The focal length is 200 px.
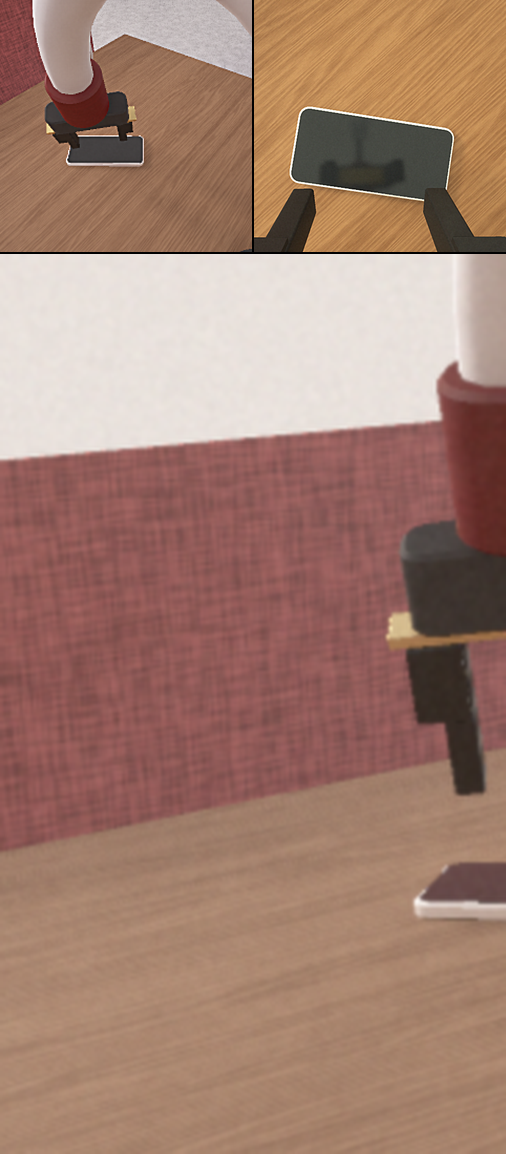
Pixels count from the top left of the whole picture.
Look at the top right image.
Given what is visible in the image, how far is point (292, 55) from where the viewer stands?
0.618 feet

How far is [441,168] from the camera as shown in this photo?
0.193 meters

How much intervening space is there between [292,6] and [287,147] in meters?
0.139

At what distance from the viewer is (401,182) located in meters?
0.189

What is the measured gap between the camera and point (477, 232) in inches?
8.04

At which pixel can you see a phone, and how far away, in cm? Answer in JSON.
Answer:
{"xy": [370, 154], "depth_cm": 18.6}

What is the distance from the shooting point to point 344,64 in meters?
0.194

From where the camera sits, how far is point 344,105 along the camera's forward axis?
193 millimetres

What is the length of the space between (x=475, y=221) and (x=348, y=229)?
5.01 inches

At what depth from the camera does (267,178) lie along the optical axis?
0.602 feet

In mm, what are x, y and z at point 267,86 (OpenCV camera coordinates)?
(-110, -39, 185)

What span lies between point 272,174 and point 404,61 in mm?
171

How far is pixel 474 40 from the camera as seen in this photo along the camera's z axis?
208mm

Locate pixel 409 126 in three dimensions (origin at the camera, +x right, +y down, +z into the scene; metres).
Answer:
(0.028, 0.001, 0.191)
